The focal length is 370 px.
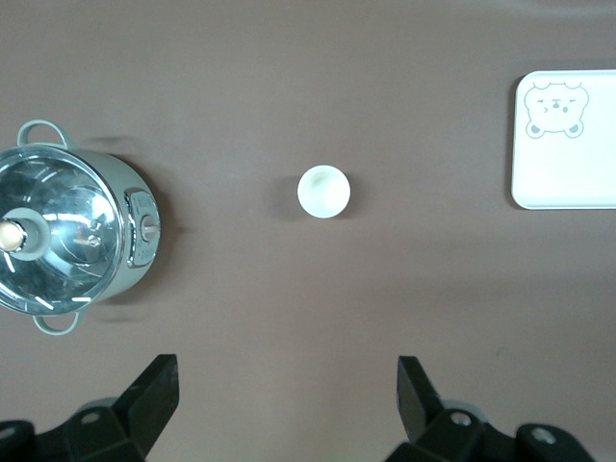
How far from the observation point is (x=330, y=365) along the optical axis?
66.6 centimetres

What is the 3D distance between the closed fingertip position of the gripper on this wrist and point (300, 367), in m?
0.533

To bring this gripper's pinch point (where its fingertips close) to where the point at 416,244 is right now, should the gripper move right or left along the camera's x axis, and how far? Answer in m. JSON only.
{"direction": "right", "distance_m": 0.190}

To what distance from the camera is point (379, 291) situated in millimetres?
649

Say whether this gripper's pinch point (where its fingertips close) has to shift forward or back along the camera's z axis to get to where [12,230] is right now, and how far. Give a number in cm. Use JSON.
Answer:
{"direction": "forward", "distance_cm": 30.1}

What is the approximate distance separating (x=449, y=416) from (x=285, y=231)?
21.54 inches

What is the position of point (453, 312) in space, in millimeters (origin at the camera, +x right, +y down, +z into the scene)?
(249, 135, 649)

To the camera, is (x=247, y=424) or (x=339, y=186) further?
(x=247, y=424)

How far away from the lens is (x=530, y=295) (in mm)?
641

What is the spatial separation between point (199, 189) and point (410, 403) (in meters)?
0.575

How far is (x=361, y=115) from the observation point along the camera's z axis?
61.8 centimetres

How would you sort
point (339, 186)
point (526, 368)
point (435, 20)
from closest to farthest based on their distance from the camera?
point (339, 186), point (435, 20), point (526, 368)

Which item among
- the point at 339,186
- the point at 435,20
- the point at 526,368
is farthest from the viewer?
the point at 526,368

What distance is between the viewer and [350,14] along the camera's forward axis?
0.602m

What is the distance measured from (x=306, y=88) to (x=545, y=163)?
414 millimetres

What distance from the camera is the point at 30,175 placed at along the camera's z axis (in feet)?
1.770

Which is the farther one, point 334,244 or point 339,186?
point 334,244

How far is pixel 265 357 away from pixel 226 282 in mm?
152

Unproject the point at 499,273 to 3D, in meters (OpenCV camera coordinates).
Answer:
(0.324, 0.067, 0.639)

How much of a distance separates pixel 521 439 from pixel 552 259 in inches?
25.48

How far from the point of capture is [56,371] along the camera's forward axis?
0.684 meters

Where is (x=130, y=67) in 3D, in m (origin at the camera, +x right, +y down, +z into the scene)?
(-0.303, -0.281, 0.621)

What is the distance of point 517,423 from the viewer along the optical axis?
0.666 m

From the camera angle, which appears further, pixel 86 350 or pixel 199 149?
pixel 86 350

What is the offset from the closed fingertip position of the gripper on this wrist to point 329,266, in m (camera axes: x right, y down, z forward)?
(0.042, -0.009, 0.483)

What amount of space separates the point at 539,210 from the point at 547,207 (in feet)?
0.044

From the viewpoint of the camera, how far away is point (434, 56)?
605 millimetres
